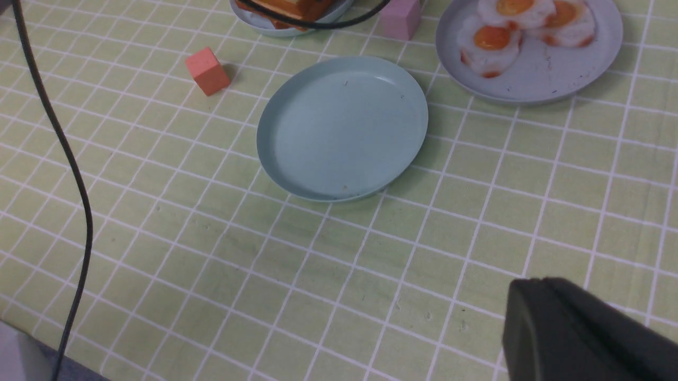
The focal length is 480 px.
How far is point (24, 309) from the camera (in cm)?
52.5
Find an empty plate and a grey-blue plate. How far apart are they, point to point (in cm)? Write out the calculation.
Empty plate: at (342, 126), depth ≈ 52.9 cm
Grey-blue plate: at (535, 79), depth ≈ 49.5 cm
Offset across the image ≈ 20.3 cm
Depth offset = 52.9 - 49.5 = 3.4 cm
Distance = √(offset across the image² + depth offset²) = √(20.3² + 3.4²) = 20.6 cm
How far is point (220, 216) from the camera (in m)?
0.518
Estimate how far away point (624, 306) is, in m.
0.383
